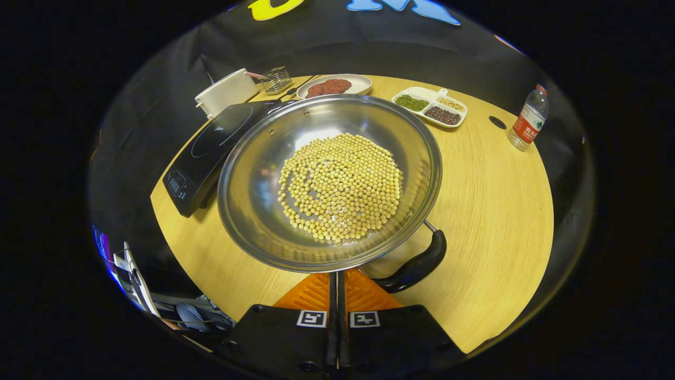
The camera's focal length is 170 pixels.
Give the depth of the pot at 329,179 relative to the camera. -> 20.7 cm
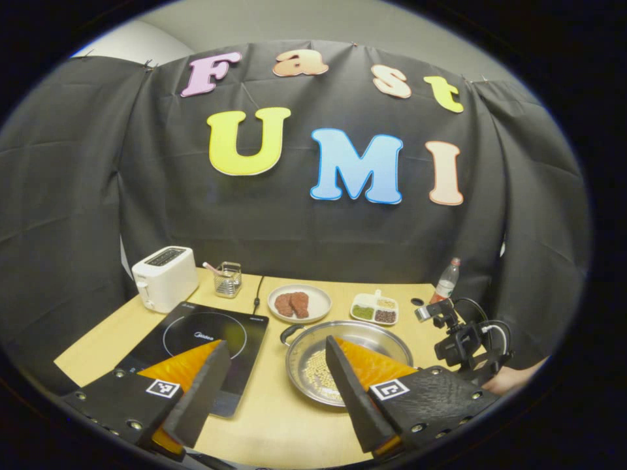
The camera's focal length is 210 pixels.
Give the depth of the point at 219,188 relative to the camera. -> 74.8 cm
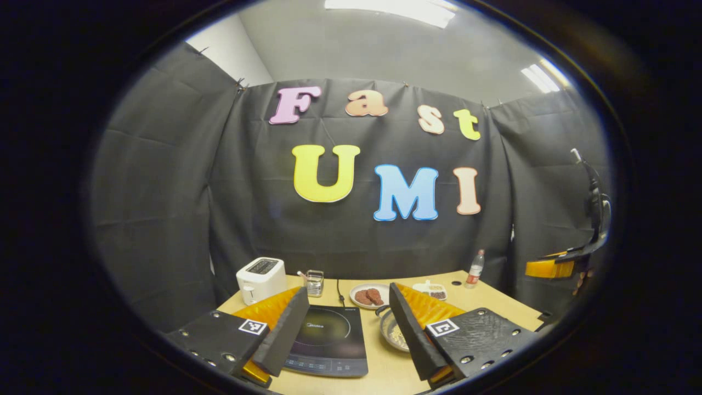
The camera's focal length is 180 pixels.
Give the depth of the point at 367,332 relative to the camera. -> 40.1 cm
